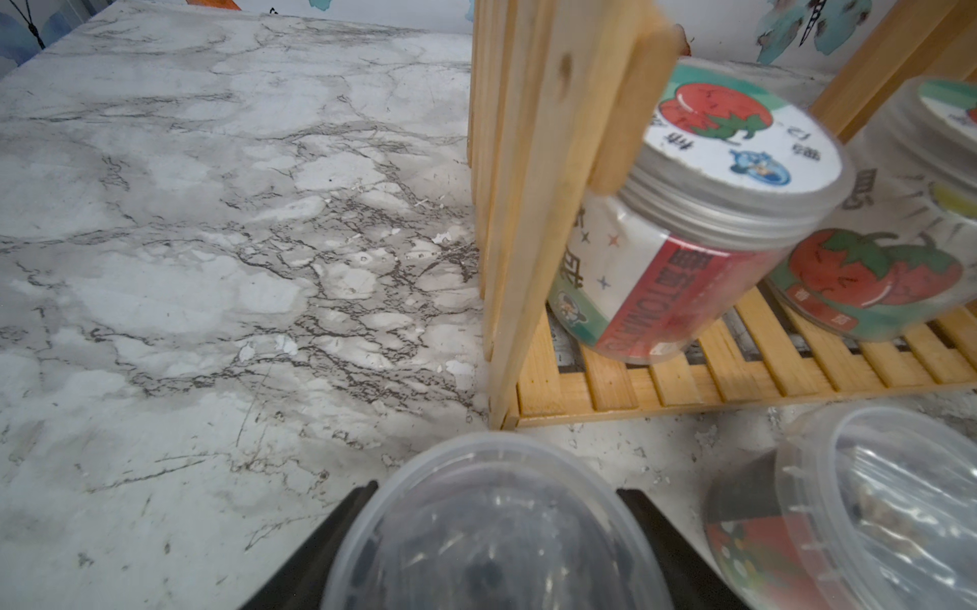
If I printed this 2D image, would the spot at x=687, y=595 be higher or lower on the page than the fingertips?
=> Lower
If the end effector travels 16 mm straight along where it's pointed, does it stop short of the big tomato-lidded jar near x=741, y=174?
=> Yes
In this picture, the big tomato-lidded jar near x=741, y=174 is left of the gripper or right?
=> Right
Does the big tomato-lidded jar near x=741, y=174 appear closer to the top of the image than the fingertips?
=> Yes
